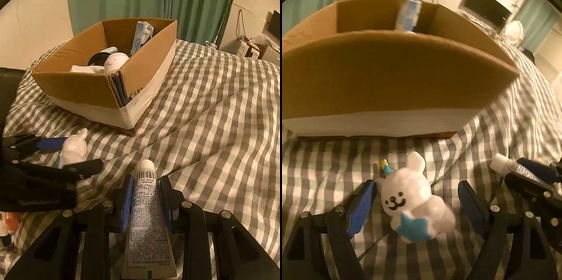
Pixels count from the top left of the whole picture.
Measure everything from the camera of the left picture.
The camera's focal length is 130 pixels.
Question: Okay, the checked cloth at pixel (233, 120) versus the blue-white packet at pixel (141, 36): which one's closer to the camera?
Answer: Going with the checked cloth.

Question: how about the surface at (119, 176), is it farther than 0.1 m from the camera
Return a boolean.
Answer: True

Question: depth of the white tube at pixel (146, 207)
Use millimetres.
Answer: Around 84 mm.

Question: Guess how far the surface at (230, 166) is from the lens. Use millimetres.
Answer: Roughly 106 mm.

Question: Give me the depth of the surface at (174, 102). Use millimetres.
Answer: Looks like 202 mm.

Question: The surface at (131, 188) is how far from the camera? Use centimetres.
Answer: 10.7 cm from the camera.

